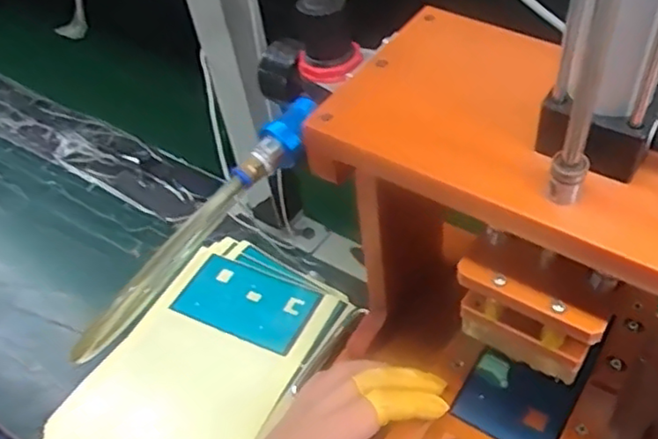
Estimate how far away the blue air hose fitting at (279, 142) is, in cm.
36.5
